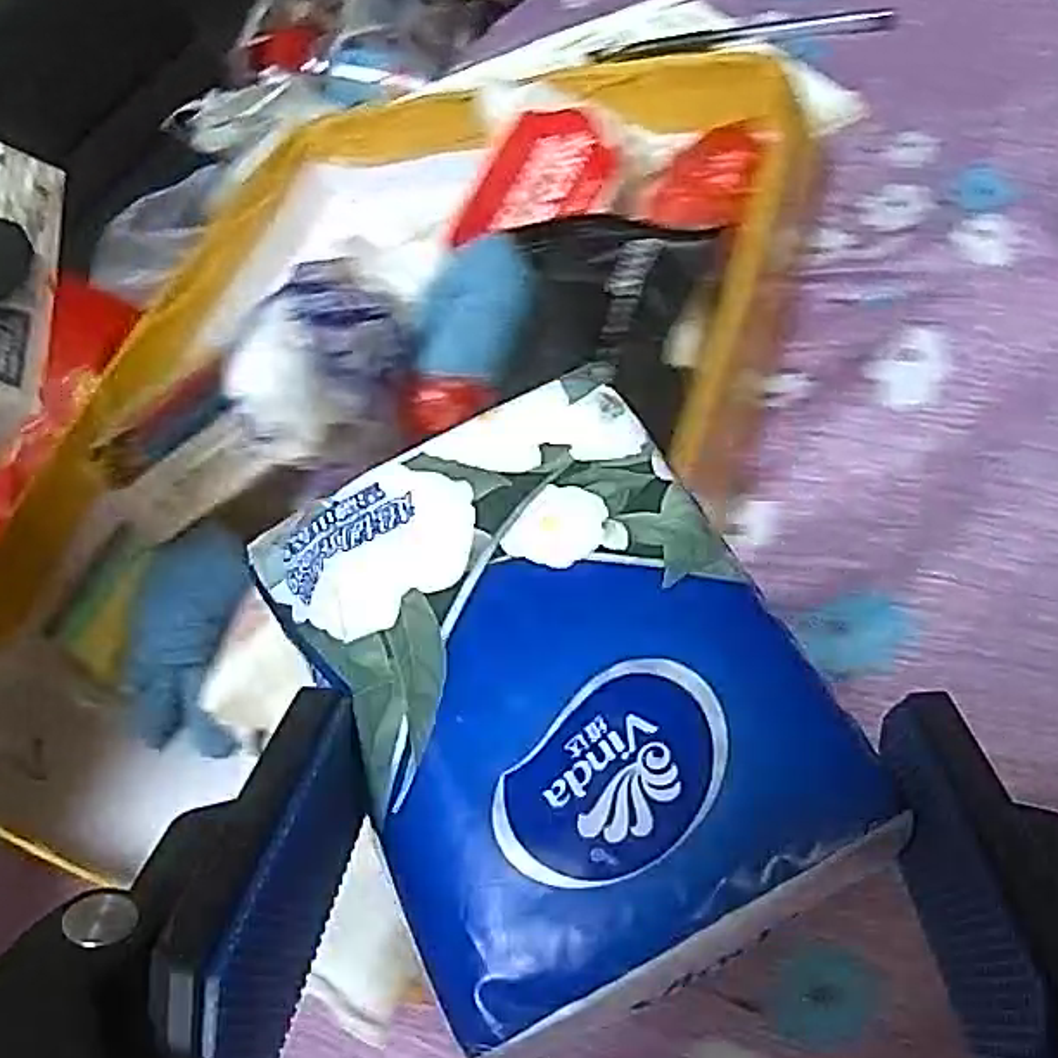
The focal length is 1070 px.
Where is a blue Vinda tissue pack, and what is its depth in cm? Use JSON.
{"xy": [611, 770], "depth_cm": 10.2}
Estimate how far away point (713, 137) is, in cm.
34.0
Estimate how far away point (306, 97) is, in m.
1.109
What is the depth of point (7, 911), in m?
0.259
